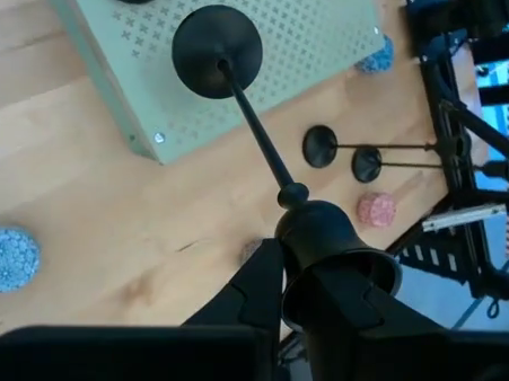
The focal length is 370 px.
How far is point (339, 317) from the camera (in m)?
0.065
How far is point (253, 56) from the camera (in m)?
0.212
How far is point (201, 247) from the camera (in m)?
0.505
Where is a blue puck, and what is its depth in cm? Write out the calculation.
Location: (2, 253)
Endpoints: (1, 228), (1, 291)
Size in the image = 291 - 228 = 63 px
Actual size ≈ 6.2 cm
Depth = focal length · actual size / size in the image = 370 · 6.2 / 63 = 36.4 cm
